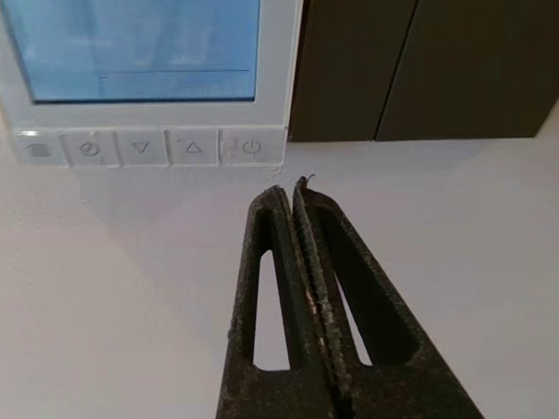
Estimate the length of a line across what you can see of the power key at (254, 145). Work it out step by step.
True size ≈ 2.0 cm
Edge pixels: (220, 145), (285, 145)
Size in the image = 285 - 220 = 65 px
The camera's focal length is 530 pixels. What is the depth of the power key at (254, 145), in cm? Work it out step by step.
Distance from the camera = focal length × true size / size in the image = 530 × 2.0 / 65 = 16.3 cm
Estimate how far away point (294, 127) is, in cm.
16.7
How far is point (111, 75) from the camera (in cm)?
14.5
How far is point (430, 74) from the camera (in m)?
0.15
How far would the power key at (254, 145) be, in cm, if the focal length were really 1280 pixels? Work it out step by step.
Distance from the camera = focal length × true size / size in the image = 1280 × 2.0 / 65 = 39.4 cm
